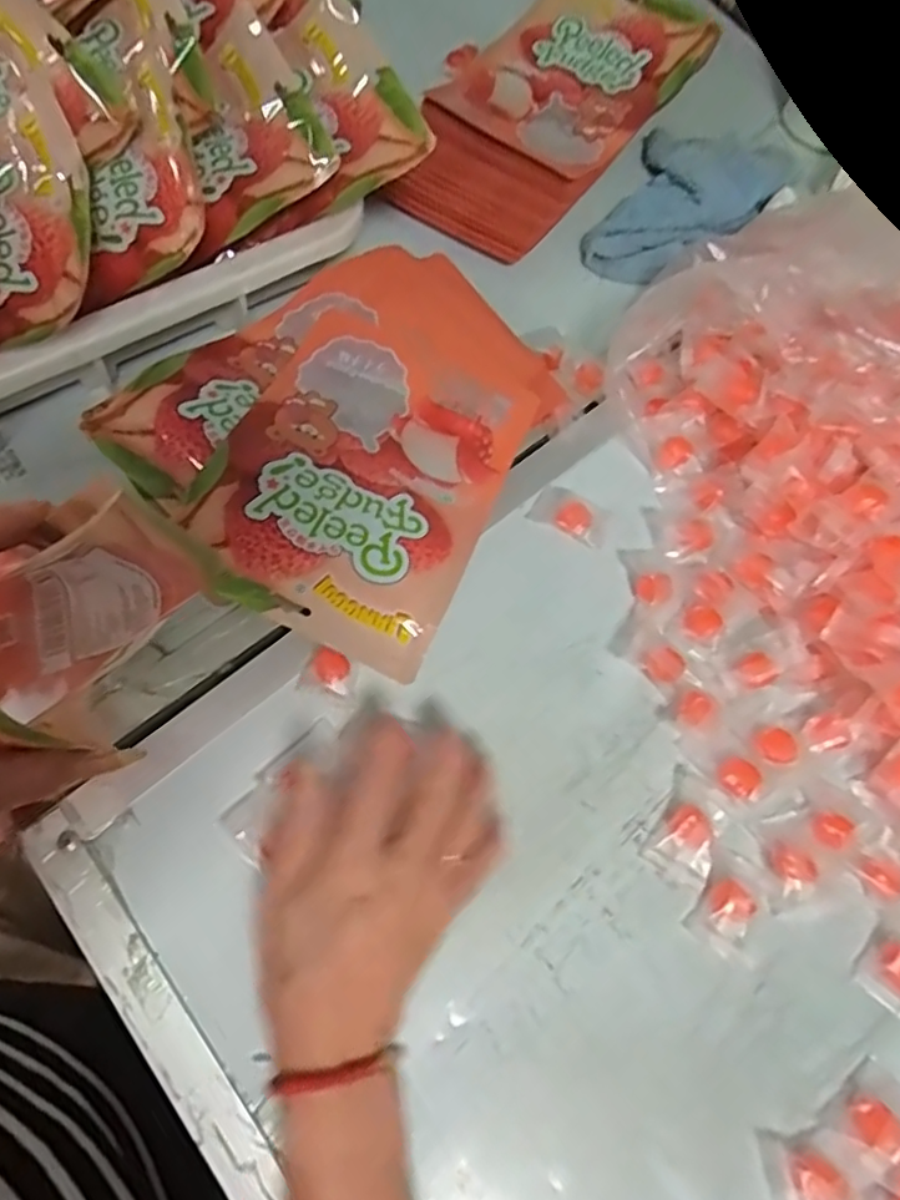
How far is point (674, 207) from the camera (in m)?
0.555
